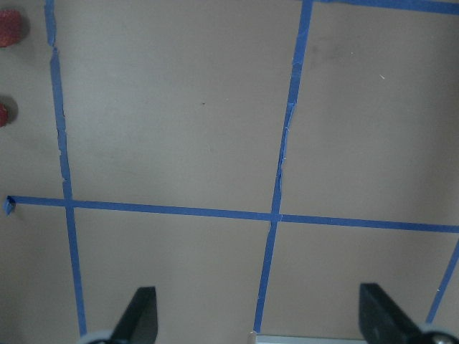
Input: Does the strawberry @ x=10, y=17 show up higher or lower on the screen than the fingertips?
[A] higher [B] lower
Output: [A] higher
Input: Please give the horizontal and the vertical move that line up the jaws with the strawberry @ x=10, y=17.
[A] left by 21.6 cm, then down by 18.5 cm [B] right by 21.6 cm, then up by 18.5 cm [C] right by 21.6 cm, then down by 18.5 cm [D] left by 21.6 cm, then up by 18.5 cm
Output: [D] left by 21.6 cm, then up by 18.5 cm
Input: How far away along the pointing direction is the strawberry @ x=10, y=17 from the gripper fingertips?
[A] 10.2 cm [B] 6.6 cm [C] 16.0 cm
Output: [C] 16.0 cm
